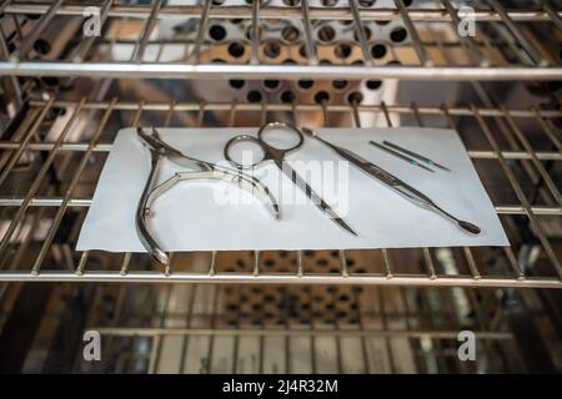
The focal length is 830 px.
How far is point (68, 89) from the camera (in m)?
0.522
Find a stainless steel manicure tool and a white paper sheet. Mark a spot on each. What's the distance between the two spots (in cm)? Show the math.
Stainless steel manicure tool: pixel (392, 182), depth: about 43.5 cm
White paper sheet: pixel (297, 221), depth: about 41.6 cm
Difference across the image: about 5.4 cm
Depth difference = 43.5 - 41.6 = 1.9 cm
Distance = sqrt(difference across the image^2 + depth difference^2) = sqrt(5.4^2 + 1.9^2) = 5.7 cm
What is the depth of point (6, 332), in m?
0.510
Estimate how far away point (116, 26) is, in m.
0.575
